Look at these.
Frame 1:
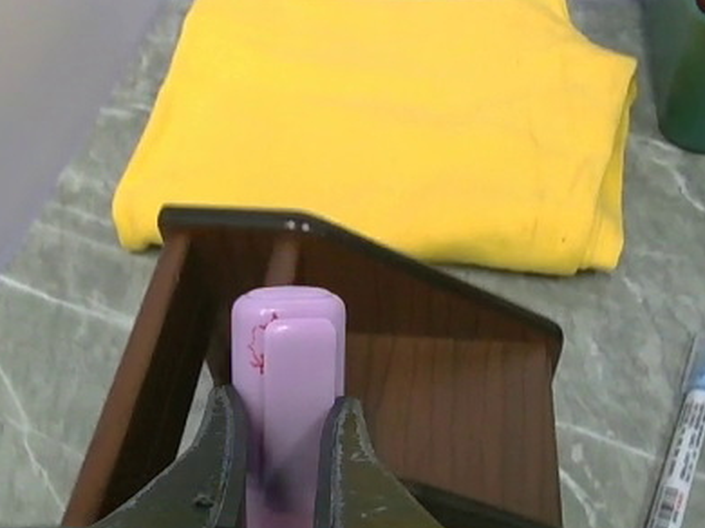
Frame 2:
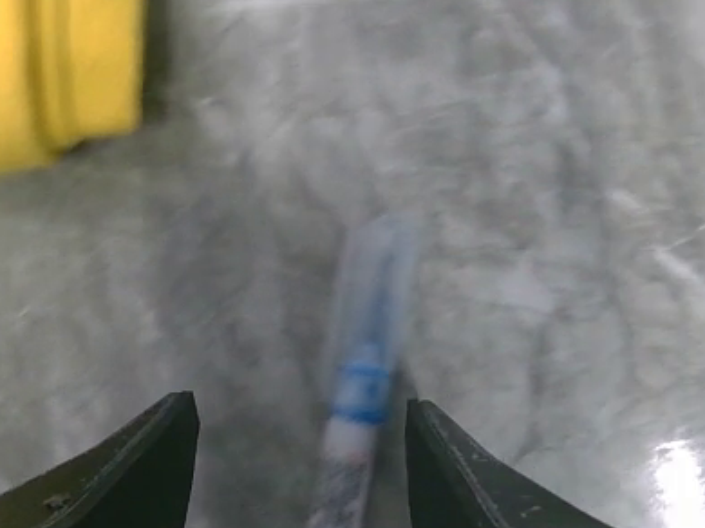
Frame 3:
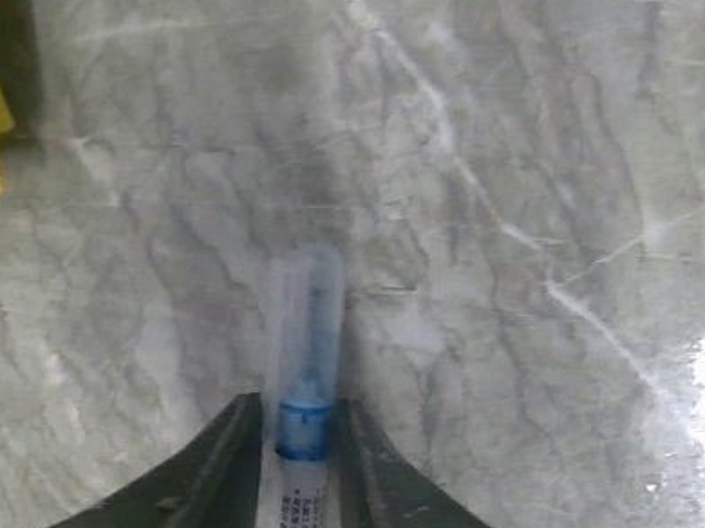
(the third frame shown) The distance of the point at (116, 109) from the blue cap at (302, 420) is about 7.7 cm.
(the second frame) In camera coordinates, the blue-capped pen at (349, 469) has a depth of 14.8 cm.
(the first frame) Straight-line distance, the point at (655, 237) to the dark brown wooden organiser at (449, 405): 22.3 cm.
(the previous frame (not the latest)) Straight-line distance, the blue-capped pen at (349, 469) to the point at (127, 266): 6.8 cm.
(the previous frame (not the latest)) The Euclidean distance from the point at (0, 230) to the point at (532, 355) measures 12.4 cm.
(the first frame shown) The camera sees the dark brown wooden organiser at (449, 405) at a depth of 22.5 cm.
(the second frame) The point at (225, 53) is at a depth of 16.3 cm.
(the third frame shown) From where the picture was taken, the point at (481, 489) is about 14.9 cm away.
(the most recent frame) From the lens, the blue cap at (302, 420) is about 14.4 cm away.
